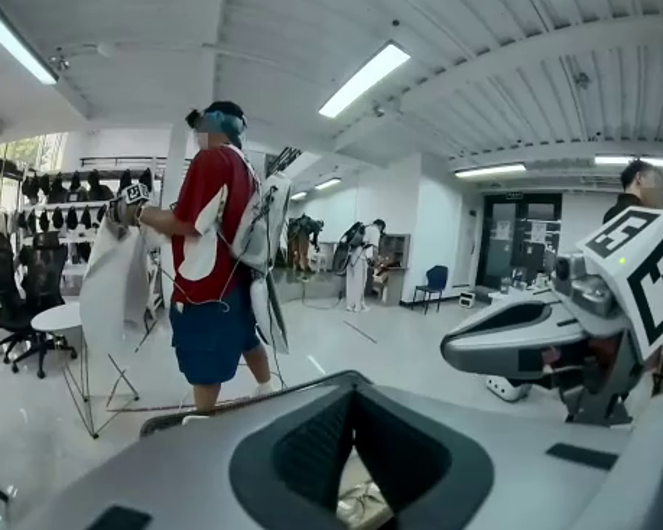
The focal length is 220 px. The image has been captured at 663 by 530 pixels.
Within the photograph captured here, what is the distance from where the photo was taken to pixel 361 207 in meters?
4.561

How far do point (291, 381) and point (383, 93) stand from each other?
3.061 metres

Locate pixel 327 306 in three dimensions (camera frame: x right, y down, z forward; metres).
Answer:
(-0.072, 0.661, 3.373)

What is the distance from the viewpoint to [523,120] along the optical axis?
5.967 feet

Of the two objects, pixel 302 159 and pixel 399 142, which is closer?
pixel 399 142

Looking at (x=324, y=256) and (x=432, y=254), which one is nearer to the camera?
(x=432, y=254)

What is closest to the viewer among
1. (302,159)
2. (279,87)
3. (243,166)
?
(243,166)

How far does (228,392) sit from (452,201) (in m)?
4.543

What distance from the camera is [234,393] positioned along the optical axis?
4.343ft

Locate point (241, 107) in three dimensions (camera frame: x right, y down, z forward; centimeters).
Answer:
(-125.9, -219.5, 257.7)

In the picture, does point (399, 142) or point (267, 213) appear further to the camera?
point (399, 142)

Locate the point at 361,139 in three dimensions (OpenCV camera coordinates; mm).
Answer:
(476, -2071, 3286)

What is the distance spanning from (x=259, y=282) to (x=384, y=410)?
870 mm

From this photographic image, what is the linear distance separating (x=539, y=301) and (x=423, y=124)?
3.356m

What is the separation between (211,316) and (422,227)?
3.523 metres

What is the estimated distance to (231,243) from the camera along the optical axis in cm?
81.5

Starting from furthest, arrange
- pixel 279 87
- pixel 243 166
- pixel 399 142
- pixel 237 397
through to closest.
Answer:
pixel 399 142, pixel 279 87, pixel 237 397, pixel 243 166

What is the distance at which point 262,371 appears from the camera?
1.132 meters

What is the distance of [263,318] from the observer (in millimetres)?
880

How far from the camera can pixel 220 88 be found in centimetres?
211.8

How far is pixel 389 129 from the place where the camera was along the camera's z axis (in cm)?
286.4

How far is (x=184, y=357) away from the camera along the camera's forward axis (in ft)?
2.563

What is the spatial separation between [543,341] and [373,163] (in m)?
4.295
